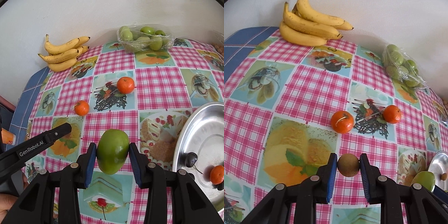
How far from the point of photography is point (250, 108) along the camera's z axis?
0.169 m

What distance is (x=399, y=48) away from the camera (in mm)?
340

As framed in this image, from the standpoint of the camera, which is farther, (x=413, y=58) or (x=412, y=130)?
(x=413, y=58)

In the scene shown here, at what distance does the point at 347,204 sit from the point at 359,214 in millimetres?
32

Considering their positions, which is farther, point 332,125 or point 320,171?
point 332,125

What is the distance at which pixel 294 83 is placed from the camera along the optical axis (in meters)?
0.217

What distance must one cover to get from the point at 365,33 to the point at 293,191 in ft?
1.456

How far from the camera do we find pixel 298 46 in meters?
0.283

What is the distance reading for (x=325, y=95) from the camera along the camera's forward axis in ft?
0.730

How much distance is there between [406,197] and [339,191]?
12.5cm

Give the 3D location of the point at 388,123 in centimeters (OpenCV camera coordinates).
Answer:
(11.5, 2.2, 23.7)

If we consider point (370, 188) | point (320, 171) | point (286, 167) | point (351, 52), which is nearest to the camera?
point (370, 188)

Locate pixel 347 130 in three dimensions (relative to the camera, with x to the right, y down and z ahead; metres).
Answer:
(0.018, 0.028, 0.177)

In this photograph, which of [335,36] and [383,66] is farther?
[383,66]

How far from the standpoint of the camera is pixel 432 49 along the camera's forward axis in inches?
11.15

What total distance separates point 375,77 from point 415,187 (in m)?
0.282

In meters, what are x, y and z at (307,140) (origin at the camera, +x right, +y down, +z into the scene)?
(-0.045, 0.044, 0.175)

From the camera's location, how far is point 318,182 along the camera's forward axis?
0.227 ft

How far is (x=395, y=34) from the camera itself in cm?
30.0

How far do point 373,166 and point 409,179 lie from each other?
18.6 centimetres

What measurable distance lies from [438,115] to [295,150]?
0.501m

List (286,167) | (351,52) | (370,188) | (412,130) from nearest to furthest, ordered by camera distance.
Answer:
(370,188) < (286,167) < (412,130) < (351,52)

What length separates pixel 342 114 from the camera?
178 mm
